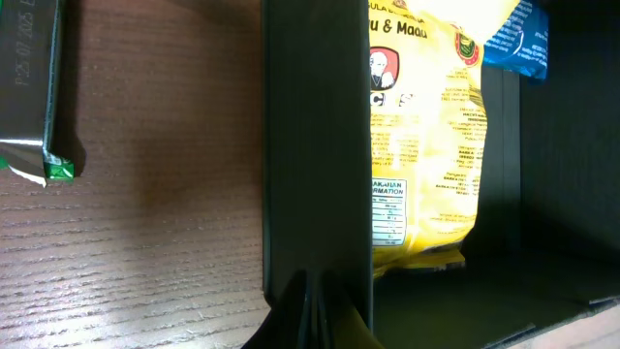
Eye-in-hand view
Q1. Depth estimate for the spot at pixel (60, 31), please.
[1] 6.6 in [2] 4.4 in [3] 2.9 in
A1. 2

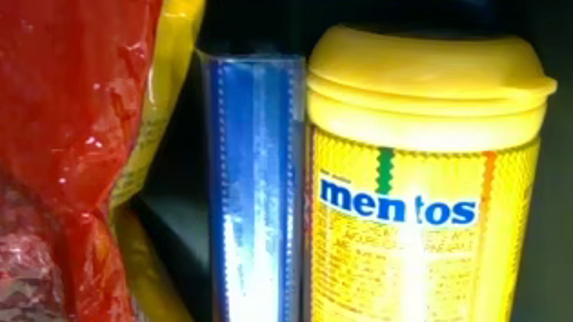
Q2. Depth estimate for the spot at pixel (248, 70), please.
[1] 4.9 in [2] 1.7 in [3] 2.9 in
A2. 1

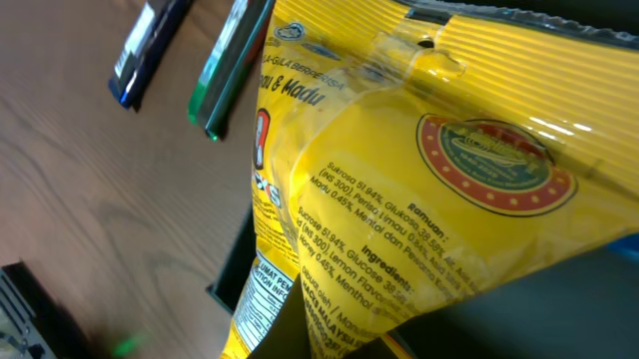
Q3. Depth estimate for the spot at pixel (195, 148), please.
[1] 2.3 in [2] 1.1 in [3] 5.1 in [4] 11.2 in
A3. 4

